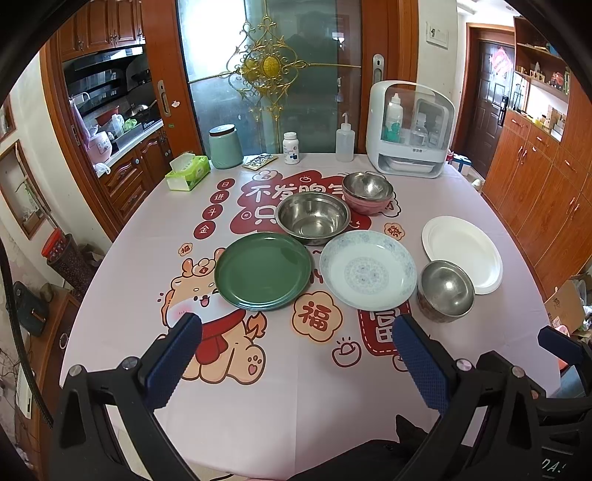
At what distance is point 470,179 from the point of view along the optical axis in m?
2.048

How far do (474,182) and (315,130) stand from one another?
7.557ft

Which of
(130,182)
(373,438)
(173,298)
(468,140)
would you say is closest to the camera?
(373,438)

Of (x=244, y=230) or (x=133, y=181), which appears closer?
(x=244, y=230)

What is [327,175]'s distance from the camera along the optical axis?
0.654 metres

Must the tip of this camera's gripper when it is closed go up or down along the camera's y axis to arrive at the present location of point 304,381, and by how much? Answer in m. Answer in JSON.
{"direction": "down", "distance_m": 0.152}

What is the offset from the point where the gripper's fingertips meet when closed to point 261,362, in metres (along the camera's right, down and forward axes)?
(-0.050, 0.132, 0.180)

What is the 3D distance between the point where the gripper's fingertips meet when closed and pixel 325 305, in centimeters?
25.2

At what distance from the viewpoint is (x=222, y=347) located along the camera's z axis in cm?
32.6

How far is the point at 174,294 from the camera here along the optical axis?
1.296ft

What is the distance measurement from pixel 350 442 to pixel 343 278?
0.277m

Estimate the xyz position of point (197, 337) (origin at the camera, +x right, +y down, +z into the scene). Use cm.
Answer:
(-4.9, 4.4, 10.2)

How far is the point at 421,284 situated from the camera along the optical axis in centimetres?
31.9

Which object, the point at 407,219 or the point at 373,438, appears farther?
the point at 407,219

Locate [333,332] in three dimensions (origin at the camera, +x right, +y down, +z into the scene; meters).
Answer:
(0.060, 0.128, 0.336)

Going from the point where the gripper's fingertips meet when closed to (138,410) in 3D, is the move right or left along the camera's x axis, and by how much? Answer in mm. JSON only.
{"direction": "left", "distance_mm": 46}

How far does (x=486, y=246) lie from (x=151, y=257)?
82.1 centimetres

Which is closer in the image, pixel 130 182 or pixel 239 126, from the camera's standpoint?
pixel 239 126

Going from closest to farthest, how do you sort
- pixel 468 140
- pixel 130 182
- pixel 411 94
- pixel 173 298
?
pixel 173 298, pixel 411 94, pixel 130 182, pixel 468 140

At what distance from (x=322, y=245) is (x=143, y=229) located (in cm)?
49.5

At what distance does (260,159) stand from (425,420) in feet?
2.711

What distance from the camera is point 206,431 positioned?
0.231 meters

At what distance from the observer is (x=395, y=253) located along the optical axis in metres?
0.414

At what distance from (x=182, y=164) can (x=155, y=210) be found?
0.574 feet

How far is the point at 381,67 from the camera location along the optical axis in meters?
0.521

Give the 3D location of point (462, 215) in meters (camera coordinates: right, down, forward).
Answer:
(0.474, -0.102, 0.510)

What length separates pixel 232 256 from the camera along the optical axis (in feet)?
1.424
